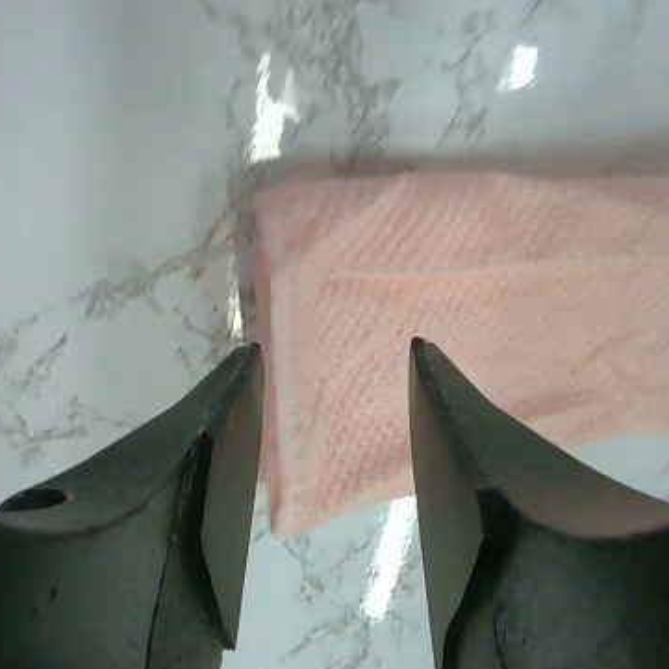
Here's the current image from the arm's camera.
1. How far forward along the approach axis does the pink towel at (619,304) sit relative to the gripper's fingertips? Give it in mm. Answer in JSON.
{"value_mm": 88}
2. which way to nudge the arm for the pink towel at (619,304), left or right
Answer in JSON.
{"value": "right"}
